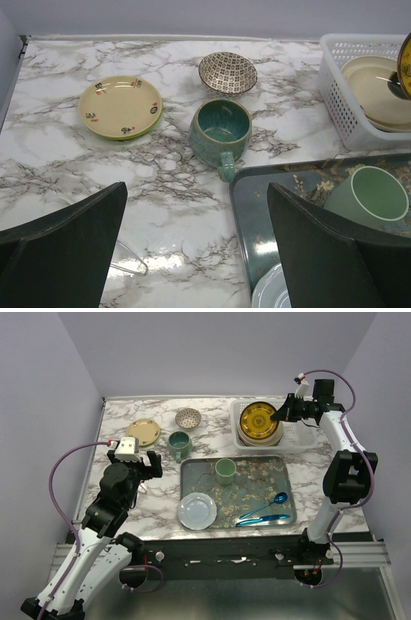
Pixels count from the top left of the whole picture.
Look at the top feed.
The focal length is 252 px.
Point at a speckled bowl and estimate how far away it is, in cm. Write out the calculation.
Pixel: (227, 71)
Edges: (206, 84), (250, 62)
Size in the image = sqrt((250 - 206)**2 + (84 - 62)**2) = 49 px
Physical size ~ 10.1 cm
Depth = focal length * physical size / size in the image = 252 * 10.1 / 49 = 51.9 cm
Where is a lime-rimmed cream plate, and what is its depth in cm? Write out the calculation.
Pixel: (120, 106)
Edges: (78, 107), (162, 107)
Size in the image = 162 - 78 = 84 px
Physical size ~ 15.3 cm
Depth = focal length * physical size / size in the image = 252 * 15.3 / 84 = 45.9 cm
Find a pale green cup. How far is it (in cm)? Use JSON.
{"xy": [369, 192], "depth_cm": 37.9}
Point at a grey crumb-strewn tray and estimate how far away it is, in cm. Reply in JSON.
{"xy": [256, 211], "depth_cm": 41.5}
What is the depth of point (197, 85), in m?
0.548
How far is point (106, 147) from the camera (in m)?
0.449
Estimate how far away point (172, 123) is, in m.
0.491
